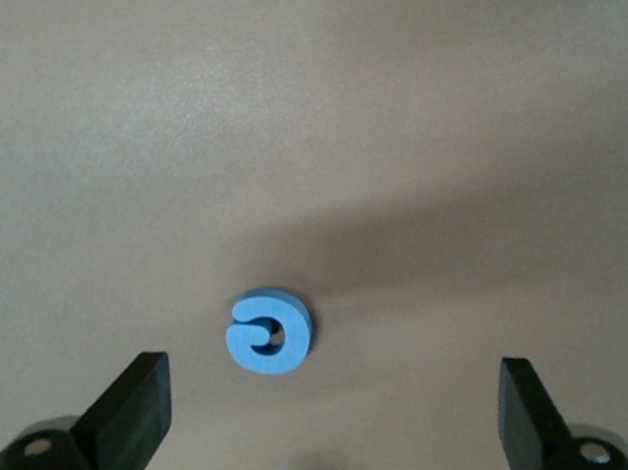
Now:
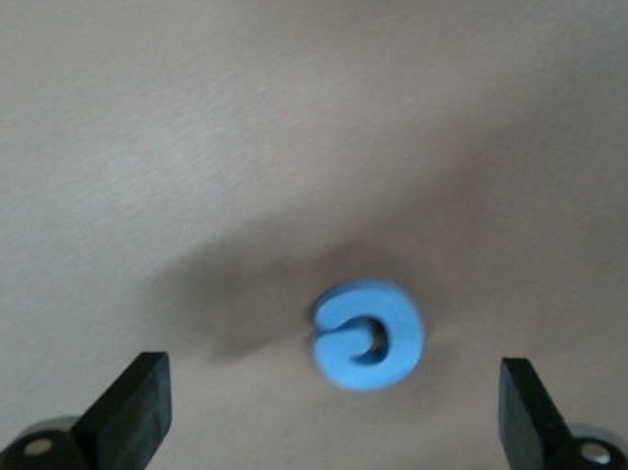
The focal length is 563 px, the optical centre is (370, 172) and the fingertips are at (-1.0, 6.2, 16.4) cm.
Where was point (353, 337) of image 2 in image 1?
[257, 331]
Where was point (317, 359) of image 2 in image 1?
[226, 341]
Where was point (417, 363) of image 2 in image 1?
[300, 363]
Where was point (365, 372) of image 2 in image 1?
[262, 359]
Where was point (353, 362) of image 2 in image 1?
[254, 349]
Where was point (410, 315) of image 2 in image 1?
[302, 327]
